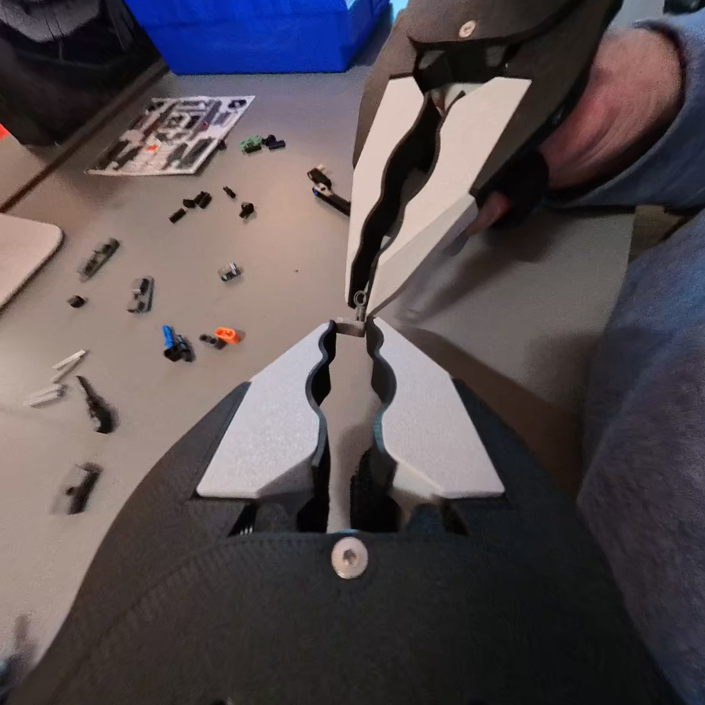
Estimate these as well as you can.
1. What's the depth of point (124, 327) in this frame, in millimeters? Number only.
229
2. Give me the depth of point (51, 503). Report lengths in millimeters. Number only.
177
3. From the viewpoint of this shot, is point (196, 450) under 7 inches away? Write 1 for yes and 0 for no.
1
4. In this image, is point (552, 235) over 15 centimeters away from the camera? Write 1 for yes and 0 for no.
1
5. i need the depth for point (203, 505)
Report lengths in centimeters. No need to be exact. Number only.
6
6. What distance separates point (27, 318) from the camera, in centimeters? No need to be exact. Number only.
25
